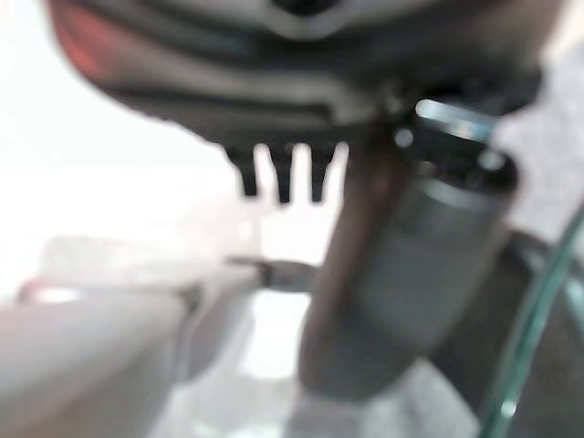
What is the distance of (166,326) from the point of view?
0.465ft

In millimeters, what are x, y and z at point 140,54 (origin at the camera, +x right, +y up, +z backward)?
(-24, 26, -40)

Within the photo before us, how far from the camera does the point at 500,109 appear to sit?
1.90 inches

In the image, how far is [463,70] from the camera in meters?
0.04

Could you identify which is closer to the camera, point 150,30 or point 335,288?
point 150,30

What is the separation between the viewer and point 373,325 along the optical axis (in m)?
0.07

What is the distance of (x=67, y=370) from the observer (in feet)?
0.30

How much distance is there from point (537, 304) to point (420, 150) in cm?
13.5

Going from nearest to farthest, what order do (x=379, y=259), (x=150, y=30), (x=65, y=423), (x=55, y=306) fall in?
(x=150, y=30) → (x=379, y=259) → (x=65, y=423) → (x=55, y=306)

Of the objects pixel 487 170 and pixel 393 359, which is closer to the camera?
pixel 487 170

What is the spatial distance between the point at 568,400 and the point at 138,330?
0.20 metres

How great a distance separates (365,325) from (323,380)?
3.1 cm

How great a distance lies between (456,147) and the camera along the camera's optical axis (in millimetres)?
49

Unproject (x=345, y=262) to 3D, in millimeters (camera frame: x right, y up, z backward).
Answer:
(10, -8, -67)

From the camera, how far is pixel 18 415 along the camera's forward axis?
72 millimetres

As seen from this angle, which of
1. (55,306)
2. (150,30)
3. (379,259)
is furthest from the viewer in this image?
(55,306)

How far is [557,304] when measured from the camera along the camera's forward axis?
0.14 m

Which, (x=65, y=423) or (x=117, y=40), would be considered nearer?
(x=117, y=40)

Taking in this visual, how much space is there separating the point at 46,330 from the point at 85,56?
0.325 feet

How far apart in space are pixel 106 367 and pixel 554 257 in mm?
207

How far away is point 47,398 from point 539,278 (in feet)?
0.67

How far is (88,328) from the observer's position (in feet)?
0.35

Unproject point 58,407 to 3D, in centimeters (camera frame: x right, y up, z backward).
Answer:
(-7.5, -5.5, -8.3)
